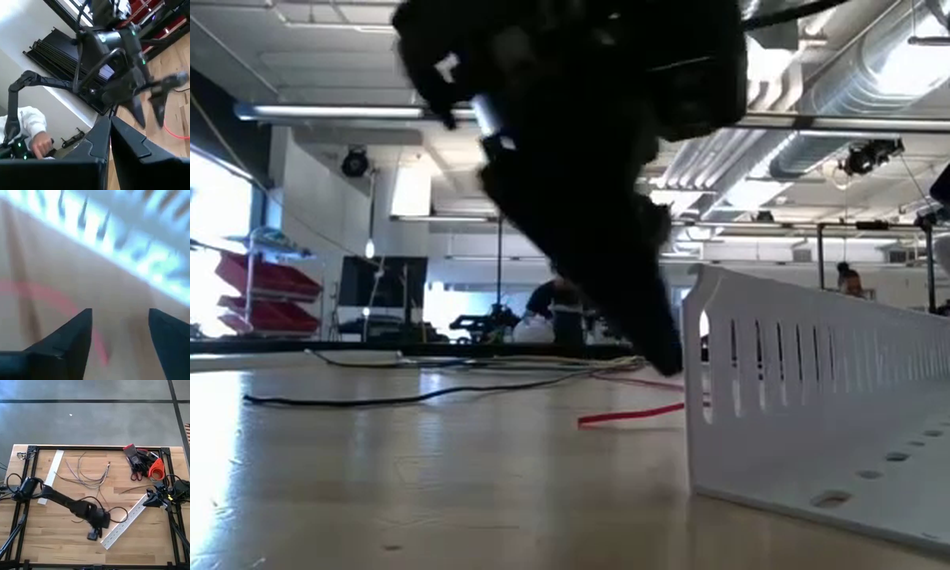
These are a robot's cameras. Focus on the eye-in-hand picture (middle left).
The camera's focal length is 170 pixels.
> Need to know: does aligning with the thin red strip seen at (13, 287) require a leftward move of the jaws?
Yes.
